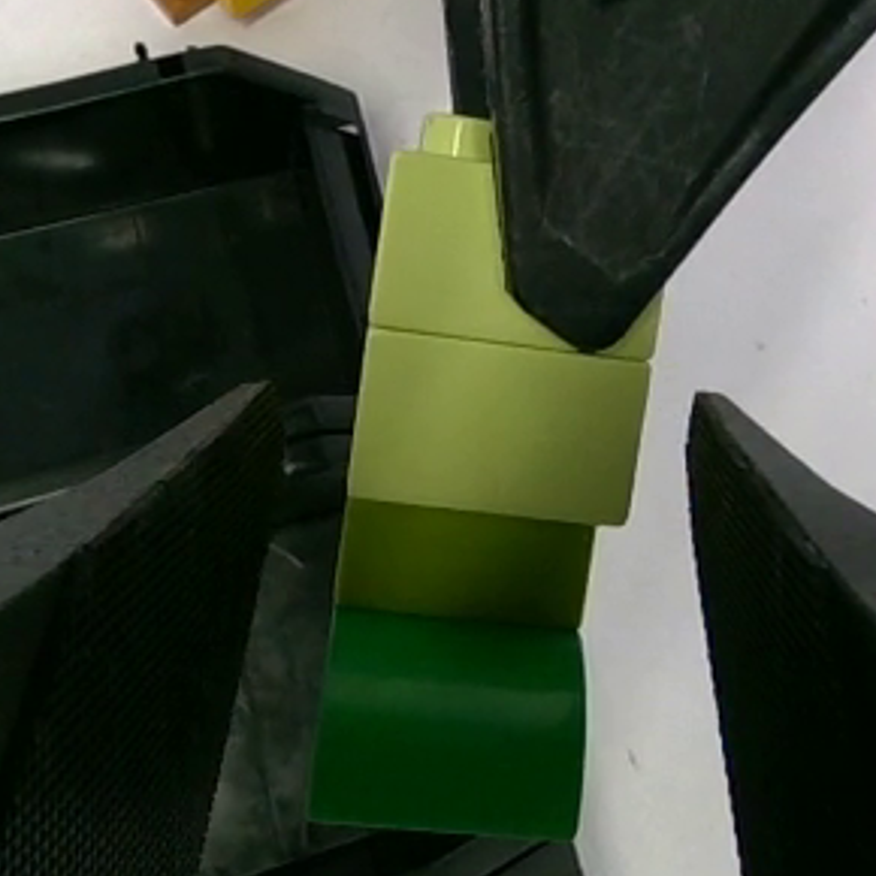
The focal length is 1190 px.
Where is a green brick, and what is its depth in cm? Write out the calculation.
Location: (451, 720)
Edge pixels: (323, 714), (584, 742)
Apparent size = √((584 - 323)² + (742 - 714)²) = 262 px
True size ≈ 2.8 cm
Distance = focal length · true size / apparent size = 1190 · 2.8 / 262 = 12.7 cm
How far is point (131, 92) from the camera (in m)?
0.35
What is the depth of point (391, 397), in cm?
12.7
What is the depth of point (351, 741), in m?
0.13
